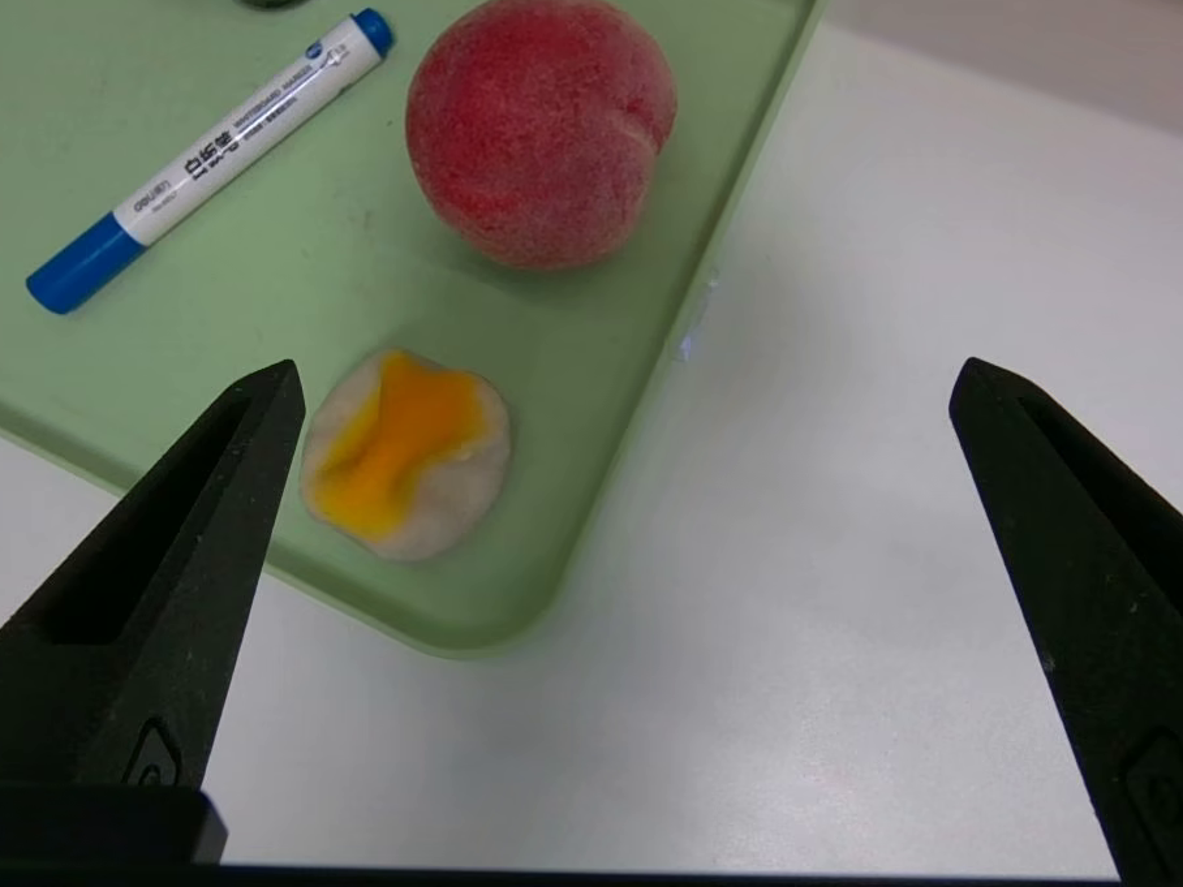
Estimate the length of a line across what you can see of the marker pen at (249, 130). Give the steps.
Actual size ≈ 14.5 cm
Edge pixels: (38, 302), (384, 22)
Apparent size = √((384 - 38)² + (302 - 22)²) = 445 px
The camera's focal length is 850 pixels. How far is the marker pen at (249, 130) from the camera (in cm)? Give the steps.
Depth = focal length · actual size / apparent size = 850 · 14.5 / 445 = 27.7 cm
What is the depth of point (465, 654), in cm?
25.5
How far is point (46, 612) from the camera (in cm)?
7.5
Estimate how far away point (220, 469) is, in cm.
9.3
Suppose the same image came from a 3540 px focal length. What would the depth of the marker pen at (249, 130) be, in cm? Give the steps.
Depth = focal length · actual size / apparent size = 3540 · 14.5 / 445 = 115.3 cm
